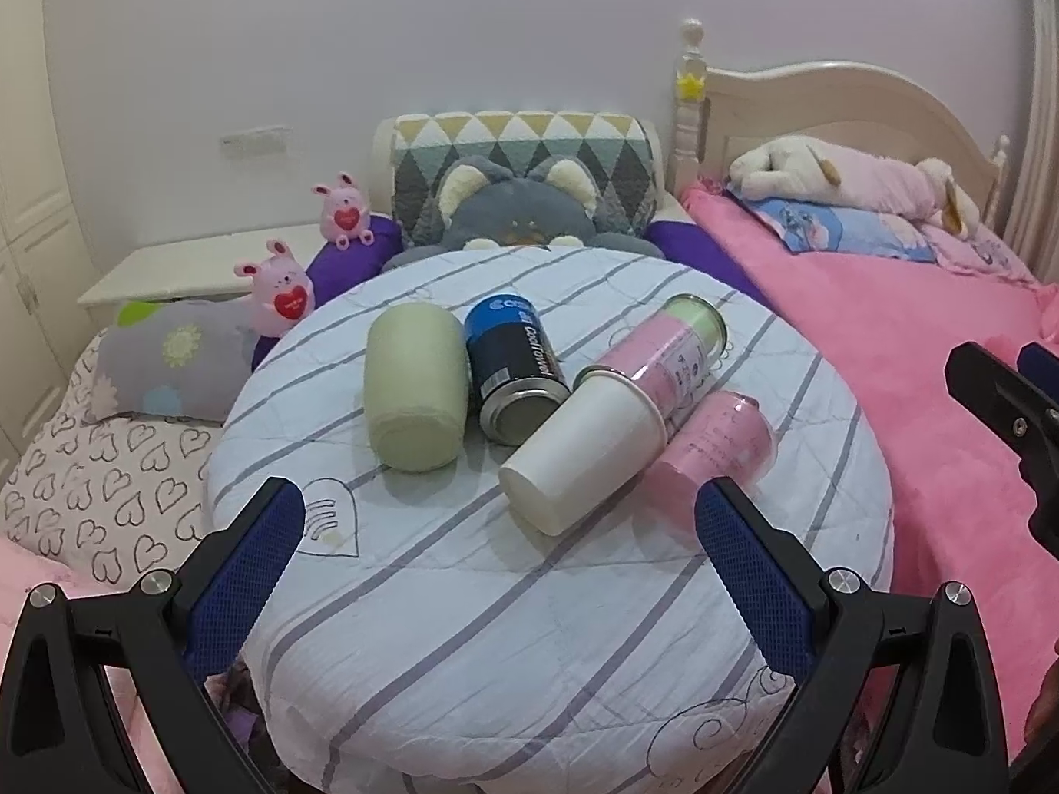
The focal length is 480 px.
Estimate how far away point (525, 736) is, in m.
0.168
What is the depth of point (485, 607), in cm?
22.7
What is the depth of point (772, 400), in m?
0.350
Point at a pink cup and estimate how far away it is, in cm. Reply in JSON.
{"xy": [726, 437], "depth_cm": 24.9}
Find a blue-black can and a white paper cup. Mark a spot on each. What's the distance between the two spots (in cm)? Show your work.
Blue-black can: pixel (521, 388), depth ≈ 30.2 cm
White paper cup: pixel (607, 430), depth ≈ 26.3 cm
Difference across the image ≈ 5.1 cm
Depth difference = 30.2 - 26.3 = 3.9 cm
Straight-line distance = sqrt(difference across the image^2 + depth difference^2) = sqrt(5.1^2 + 3.9^2) = 6.4 cm
